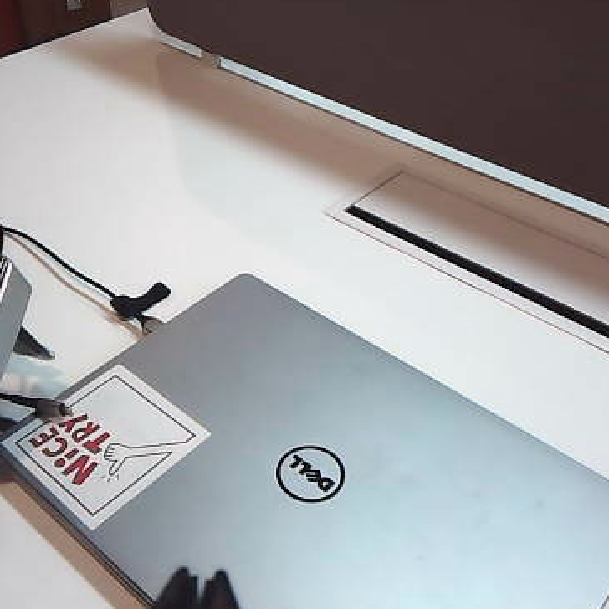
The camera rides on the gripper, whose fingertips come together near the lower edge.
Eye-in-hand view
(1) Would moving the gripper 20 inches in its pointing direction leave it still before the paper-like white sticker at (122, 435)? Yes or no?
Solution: no
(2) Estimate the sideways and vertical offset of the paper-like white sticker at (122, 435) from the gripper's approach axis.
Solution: It's 3.6 inches to the left and 9.0 inches down.
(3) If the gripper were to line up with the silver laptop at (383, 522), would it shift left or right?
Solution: Going by the photo, right.
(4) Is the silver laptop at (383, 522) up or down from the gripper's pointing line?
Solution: To aim directly at the silver laptop at (383, 522), the end effector must shift, in its own frame, down.
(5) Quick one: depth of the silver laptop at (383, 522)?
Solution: Its depth is about 16.7 inches.
